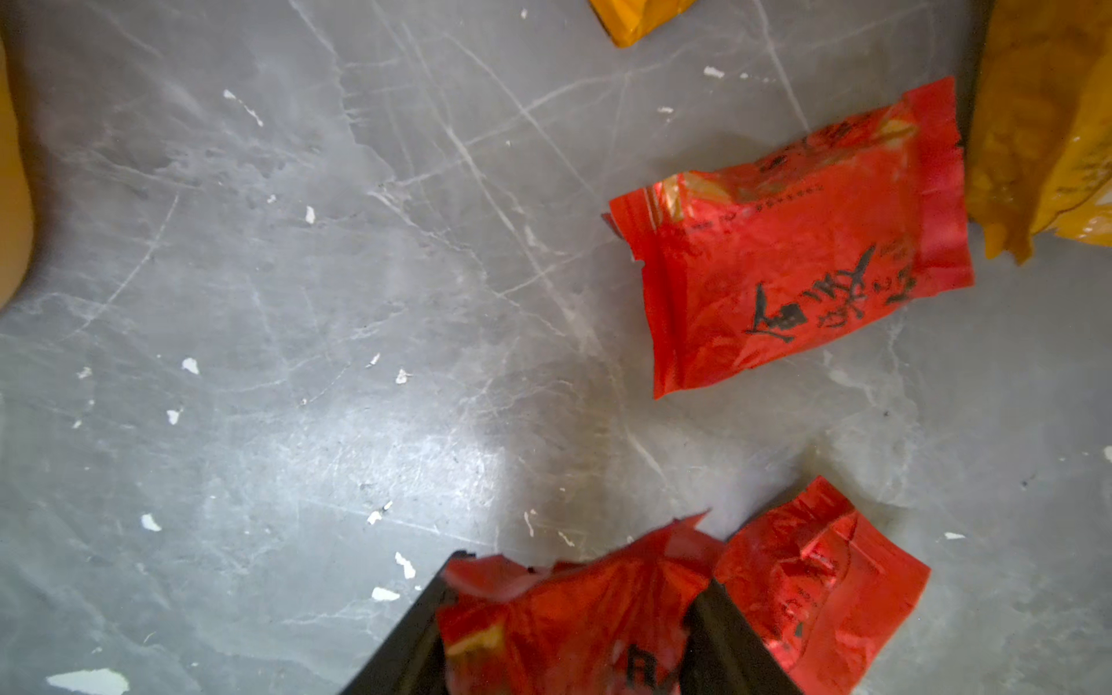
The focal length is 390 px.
> Compute the depth of the red sachet @ (785,247) in camera coordinates. I need it in inches. Roughly is fine. Number only.
4
> Not the length, the width: how wide is the red sachet @ (785,247) (inches)? Roughly is fine. Number only.
2
